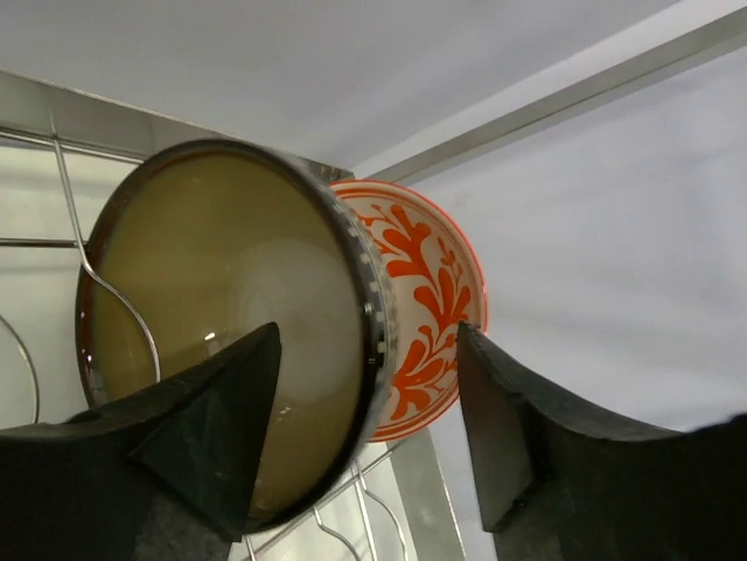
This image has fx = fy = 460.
**Question:** how far r the fingers from the patterned bowl near <434, 271>
Reply in plain English.
**Answer:** The Euclidean distance from the gripper fingertips to the patterned bowl near <434, 271> is 0.090 m.

